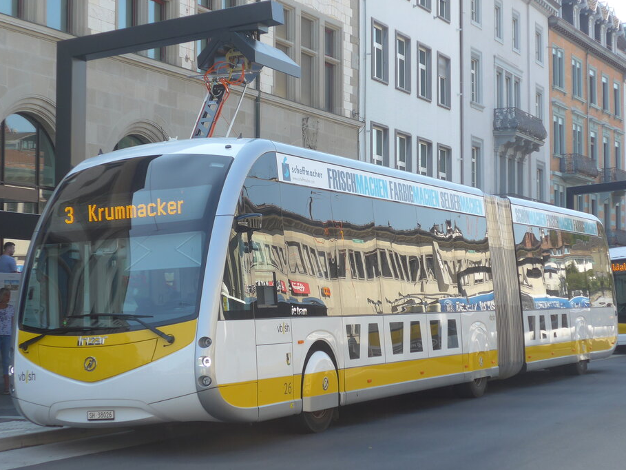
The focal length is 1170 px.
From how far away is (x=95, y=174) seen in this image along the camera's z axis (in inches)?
468

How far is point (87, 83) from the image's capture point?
72.2 feet

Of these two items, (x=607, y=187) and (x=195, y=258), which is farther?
(x=607, y=187)

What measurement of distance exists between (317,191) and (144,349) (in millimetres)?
3169

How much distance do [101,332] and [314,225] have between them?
9.53ft

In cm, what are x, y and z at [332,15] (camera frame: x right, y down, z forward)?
(52, -589, 3131)

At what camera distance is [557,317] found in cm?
2106

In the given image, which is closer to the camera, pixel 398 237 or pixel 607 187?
pixel 398 237

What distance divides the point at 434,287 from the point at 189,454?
5715 mm

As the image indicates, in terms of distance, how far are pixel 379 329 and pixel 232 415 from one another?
357 cm

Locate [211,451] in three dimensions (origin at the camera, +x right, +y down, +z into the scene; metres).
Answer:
(-0.98, 2.08, 11.25)

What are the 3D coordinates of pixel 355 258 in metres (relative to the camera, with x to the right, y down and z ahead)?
(0.50, 0.28, 13.68)

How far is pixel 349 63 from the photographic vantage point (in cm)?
3224

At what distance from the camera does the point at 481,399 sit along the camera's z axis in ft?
56.0

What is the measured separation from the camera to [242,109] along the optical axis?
2664 centimetres

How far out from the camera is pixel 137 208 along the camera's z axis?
37.3ft

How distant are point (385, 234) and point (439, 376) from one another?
2.28 metres

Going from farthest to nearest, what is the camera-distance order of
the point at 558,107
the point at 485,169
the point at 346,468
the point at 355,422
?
1. the point at 558,107
2. the point at 485,169
3. the point at 355,422
4. the point at 346,468

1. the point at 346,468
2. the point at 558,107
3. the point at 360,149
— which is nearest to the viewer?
the point at 346,468

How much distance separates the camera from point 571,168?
5472 centimetres

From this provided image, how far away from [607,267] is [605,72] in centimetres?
4039

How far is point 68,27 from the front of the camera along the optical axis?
2155 centimetres

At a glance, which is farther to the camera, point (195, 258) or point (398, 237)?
point (398, 237)
